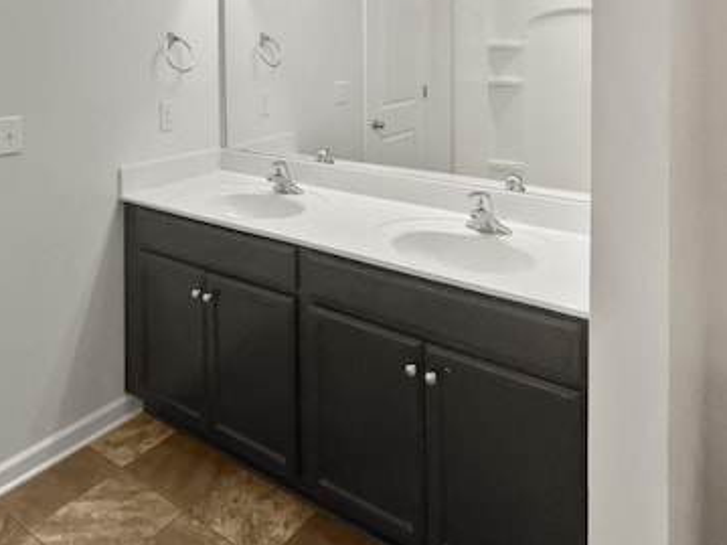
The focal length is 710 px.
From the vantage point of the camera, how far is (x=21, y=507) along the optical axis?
2.10 meters

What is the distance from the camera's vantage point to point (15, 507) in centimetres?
210

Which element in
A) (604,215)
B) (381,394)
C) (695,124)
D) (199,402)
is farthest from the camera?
(199,402)

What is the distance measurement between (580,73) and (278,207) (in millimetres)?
1087

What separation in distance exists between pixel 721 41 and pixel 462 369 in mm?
927

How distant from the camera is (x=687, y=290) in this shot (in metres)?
1.37

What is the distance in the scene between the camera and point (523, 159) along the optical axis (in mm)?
2158

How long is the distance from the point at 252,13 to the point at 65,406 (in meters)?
1.63

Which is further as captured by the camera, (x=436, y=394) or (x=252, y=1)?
(x=252, y=1)

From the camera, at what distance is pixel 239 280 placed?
7.10 ft

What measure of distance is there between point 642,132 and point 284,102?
6.31 feet

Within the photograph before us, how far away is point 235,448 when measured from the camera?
225 cm

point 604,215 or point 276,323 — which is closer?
point 604,215

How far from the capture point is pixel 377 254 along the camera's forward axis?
1.86 meters

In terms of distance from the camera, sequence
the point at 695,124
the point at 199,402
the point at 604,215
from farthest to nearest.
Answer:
the point at 199,402 > the point at 695,124 > the point at 604,215

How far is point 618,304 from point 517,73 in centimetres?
128

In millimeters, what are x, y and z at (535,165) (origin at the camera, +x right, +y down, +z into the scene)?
(497, -308, 2131)

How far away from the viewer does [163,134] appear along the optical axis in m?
2.64

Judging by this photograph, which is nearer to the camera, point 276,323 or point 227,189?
point 276,323

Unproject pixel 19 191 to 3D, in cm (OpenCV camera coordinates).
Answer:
(-106, -25, 214)

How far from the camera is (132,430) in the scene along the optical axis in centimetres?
256

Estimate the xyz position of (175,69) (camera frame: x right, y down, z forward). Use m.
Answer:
(-0.71, -0.75, 2.65)

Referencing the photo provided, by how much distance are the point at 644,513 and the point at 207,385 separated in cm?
157
